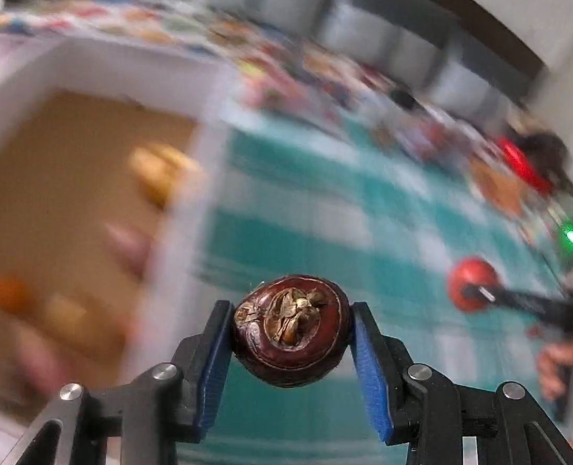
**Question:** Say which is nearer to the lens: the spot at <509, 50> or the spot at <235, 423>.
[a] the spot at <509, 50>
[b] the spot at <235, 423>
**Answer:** [b]

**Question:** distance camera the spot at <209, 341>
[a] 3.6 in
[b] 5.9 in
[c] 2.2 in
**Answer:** [a]

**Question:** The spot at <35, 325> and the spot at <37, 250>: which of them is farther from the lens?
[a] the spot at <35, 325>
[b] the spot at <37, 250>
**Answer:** [b]

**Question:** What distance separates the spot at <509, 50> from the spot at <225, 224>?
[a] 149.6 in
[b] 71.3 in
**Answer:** [b]

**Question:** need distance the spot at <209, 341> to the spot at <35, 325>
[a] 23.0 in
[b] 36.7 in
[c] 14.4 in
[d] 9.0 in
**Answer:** [d]

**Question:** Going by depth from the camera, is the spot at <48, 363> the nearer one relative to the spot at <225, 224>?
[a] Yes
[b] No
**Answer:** [a]

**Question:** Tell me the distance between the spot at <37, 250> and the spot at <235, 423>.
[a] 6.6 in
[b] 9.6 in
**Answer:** [b]

